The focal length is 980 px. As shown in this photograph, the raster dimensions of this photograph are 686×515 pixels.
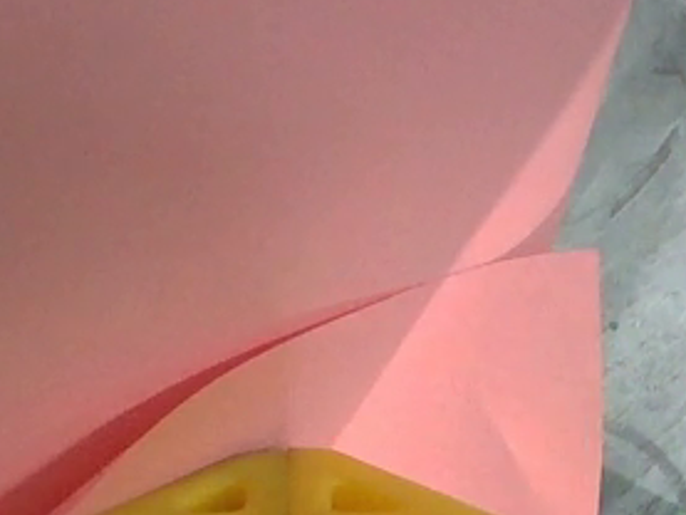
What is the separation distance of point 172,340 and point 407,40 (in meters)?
0.03

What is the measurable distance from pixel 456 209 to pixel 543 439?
50mm

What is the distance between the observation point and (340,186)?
86 millimetres

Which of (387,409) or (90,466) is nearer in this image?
(90,466)

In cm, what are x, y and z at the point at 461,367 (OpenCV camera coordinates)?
(1.4, 1.3, 12.2)

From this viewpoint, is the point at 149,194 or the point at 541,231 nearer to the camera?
the point at 149,194

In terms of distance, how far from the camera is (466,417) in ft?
0.42

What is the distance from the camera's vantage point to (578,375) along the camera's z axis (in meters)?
0.15

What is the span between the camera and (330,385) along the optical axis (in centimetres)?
9.8

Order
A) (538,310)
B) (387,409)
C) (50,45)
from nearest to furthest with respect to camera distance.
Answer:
(50,45) → (387,409) → (538,310)

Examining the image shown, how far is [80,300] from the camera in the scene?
66 millimetres

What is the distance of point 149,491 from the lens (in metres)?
0.08

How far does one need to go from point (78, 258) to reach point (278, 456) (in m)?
0.03

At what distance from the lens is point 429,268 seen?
4.17 inches

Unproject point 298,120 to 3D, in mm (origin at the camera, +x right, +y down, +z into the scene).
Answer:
(-4, -11, 78)

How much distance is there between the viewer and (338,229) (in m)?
0.09

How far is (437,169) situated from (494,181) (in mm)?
13

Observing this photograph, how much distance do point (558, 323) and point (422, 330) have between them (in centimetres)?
3.8

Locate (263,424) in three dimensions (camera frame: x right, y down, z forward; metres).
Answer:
(-0.007, 0.015, 0.091)

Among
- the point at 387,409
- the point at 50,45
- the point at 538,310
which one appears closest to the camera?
the point at 50,45

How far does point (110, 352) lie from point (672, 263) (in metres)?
0.15

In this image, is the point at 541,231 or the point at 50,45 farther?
the point at 541,231

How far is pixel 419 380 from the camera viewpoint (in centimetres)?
11.4
